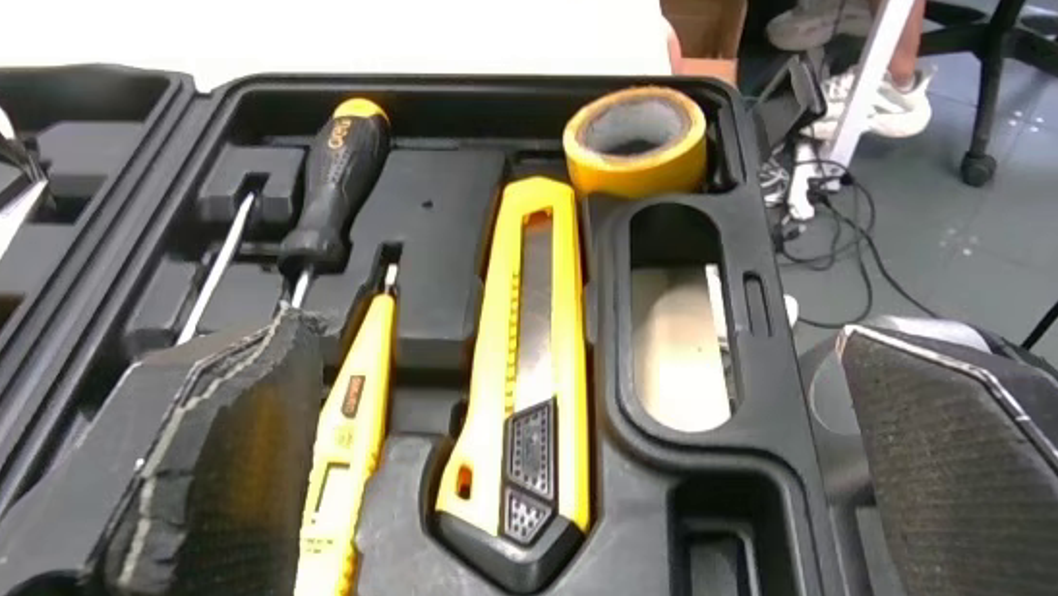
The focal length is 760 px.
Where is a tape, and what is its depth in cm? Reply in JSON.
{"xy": [641, 167], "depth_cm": 23.2}
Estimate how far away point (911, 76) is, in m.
1.28
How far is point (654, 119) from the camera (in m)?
0.25
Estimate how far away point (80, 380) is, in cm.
19.1
